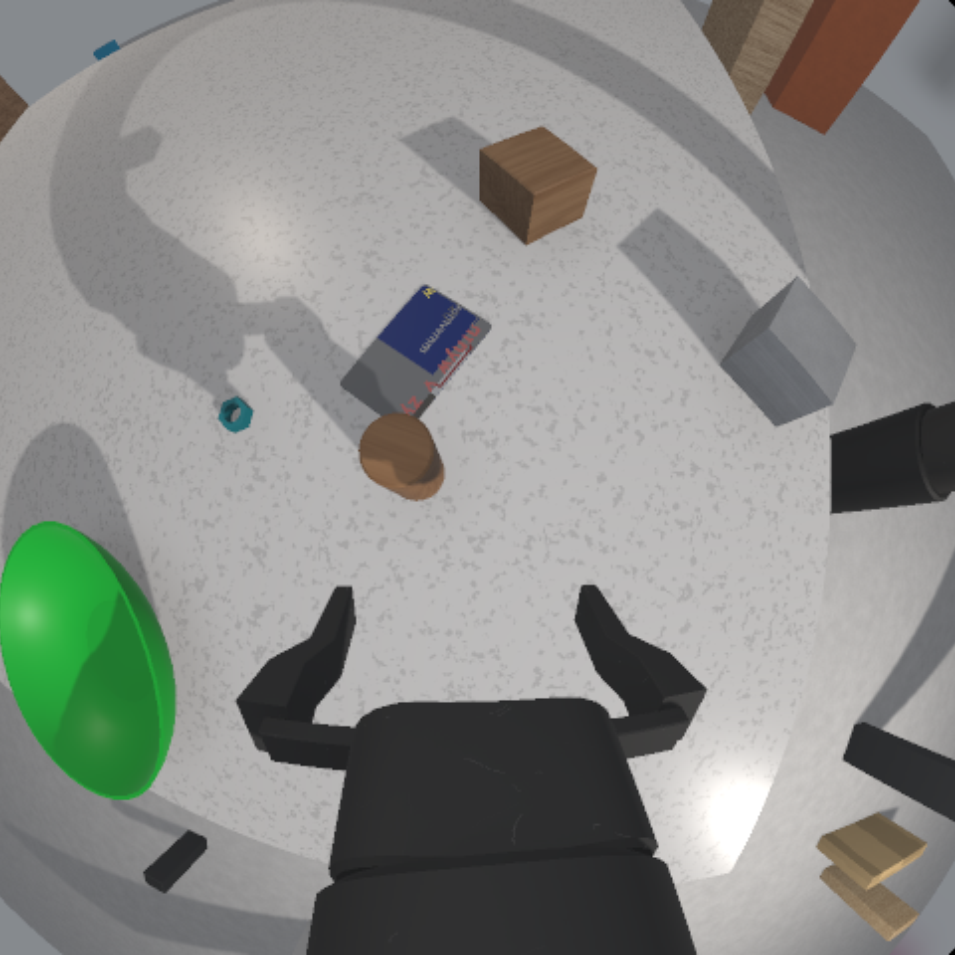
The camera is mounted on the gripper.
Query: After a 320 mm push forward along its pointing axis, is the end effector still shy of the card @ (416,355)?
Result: No.
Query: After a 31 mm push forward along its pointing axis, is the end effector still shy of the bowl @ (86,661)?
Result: Yes.
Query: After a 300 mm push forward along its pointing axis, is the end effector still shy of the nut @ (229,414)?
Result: No.
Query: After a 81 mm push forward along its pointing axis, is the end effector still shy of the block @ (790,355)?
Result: No.
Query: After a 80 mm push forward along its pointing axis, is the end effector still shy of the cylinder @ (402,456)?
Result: No.
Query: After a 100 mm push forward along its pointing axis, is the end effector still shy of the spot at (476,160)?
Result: Yes.
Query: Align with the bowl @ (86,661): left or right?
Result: Left.
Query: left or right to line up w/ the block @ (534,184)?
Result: Right.
